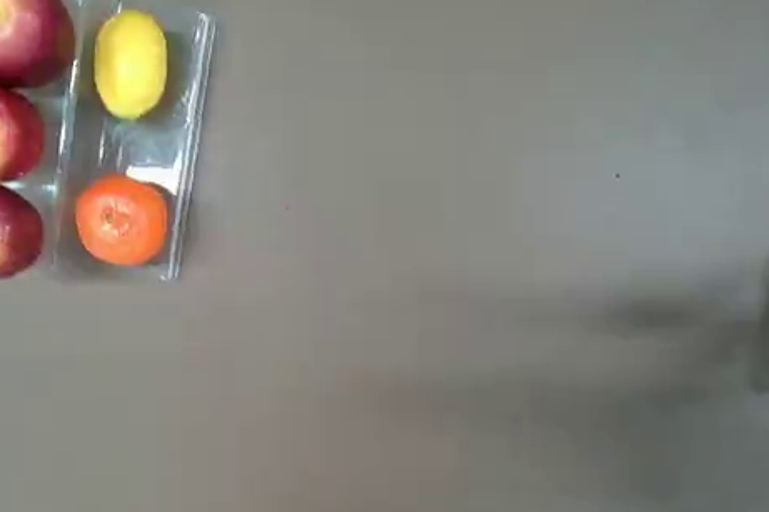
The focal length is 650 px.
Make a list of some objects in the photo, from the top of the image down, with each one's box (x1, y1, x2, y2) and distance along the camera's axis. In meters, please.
clear plastic tray: [58, 2, 215, 280]; 0.582 m
yellow lemon: [95, 10, 168, 120]; 0.499 m

